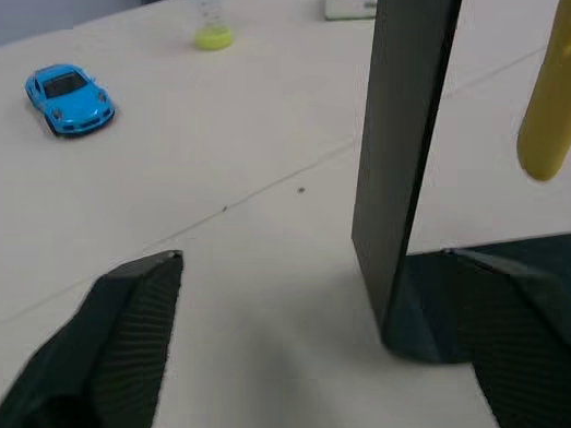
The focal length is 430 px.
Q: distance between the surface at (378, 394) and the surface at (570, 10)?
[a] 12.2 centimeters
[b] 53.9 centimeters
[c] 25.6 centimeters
a
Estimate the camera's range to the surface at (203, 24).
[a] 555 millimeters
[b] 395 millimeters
b
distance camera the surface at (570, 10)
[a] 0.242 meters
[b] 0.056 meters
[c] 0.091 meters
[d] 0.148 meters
c
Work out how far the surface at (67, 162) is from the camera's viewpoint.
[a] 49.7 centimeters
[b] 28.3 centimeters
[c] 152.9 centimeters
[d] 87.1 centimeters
b
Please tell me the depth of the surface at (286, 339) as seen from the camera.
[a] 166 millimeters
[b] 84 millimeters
a
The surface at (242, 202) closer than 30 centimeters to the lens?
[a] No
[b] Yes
b
